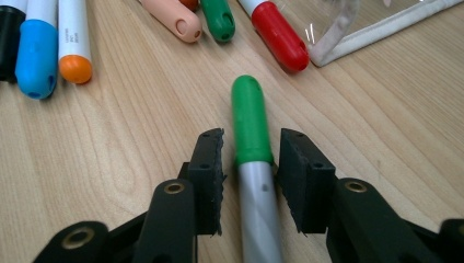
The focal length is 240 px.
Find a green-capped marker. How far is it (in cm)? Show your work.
Position in the image: (218, 12)
Edge pixels: (206, 23), (231, 15)
Size in pixels = √((231 − 206)² + (23 − 15)²) = 26 px
Real size ≈ 1.6 cm
Depth = focal length × real size / size in pixels = 240 × 1.6 / 26 = 14.8 cm
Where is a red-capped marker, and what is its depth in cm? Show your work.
Position in the image: (283, 42)
Edge pixels: (264, 39), (287, 23)
Size in pixels = √((287 − 264)² + (39 − 23)²) = 28 px
Real size ≈ 1.6 cm
Depth = focal length × real size / size in pixels = 240 × 1.6 / 28 = 13.7 cm
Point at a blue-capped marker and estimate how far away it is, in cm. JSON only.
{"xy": [37, 52], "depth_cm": 12.2}
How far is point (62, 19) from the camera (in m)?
0.138
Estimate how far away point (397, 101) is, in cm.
12.9
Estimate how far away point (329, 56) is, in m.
0.138
